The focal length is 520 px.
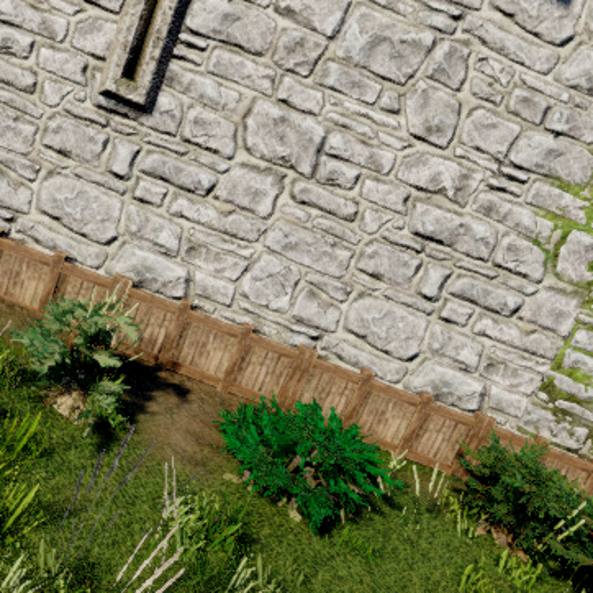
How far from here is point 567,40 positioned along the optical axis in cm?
734

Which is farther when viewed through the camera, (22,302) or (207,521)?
(22,302)

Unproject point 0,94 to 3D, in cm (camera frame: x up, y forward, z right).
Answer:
(292, 708, -427)

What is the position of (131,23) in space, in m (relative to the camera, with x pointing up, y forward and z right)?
(3.76, 6.82, -2.27)

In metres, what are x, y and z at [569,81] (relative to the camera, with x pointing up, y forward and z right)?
(3.05, 7.49, 3.80)

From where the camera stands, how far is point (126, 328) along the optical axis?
20.0ft

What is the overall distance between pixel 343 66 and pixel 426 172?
194 cm

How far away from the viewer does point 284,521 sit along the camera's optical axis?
598 centimetres

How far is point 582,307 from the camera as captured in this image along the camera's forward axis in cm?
837

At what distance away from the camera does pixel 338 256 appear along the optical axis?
797 cm

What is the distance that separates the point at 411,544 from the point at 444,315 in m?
3.30

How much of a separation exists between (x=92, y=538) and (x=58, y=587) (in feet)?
1.88

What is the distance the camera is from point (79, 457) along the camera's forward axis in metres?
5.47

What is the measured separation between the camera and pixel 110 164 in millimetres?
7425

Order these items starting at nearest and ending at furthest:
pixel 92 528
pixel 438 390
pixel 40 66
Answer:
pixel 92 528, pixel 40 66, pixel 438 390

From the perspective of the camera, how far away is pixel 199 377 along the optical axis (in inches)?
321

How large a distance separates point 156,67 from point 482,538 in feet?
25.6

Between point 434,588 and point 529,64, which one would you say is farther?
point 529,64

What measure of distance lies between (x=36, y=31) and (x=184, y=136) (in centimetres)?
249

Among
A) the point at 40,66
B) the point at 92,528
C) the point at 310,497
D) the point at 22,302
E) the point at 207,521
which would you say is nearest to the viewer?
the point at 92,528

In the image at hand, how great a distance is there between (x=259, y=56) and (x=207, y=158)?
160 cm

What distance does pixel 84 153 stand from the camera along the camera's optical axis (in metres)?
7.36
